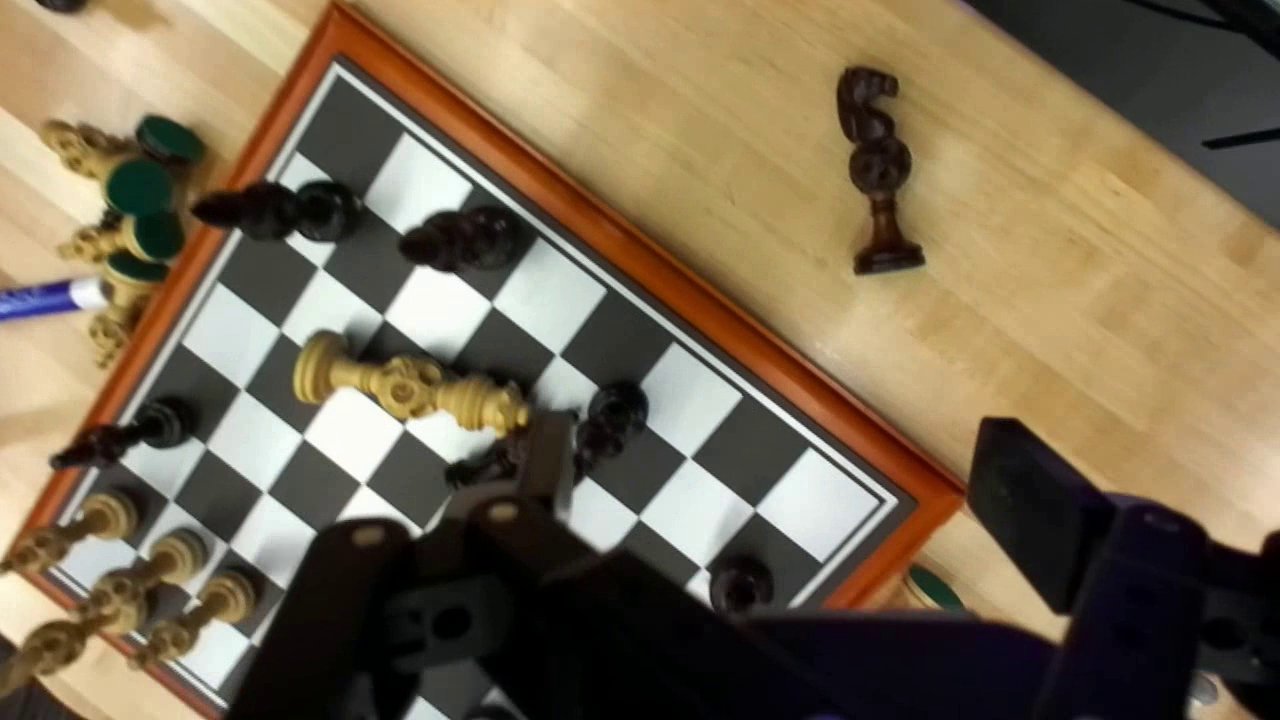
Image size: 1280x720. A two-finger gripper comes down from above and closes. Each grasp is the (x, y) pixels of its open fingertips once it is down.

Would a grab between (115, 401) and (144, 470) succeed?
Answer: Yes

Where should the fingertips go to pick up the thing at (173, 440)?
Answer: [[122, 392], [150, 472]]

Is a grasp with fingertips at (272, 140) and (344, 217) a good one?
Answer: No

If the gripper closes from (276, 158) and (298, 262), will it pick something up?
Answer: Yes

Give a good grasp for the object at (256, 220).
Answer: [[266, 161], [303, 262]]

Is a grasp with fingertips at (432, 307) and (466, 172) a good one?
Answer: Yes

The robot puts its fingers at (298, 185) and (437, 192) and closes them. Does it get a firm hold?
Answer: No

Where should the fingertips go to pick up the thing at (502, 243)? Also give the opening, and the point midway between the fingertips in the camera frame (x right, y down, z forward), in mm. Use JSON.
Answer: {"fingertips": [[381, 240], [524, 233]], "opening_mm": 61, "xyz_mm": [-77, -50, 297]}

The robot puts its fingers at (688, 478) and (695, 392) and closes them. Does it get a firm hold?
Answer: No

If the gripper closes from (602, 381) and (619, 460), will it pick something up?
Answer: Yes

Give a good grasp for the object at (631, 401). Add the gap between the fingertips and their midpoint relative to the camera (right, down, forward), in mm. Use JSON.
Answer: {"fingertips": [[581, 393], [652, 449]], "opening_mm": 40, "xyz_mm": [-11, 26, 326]}

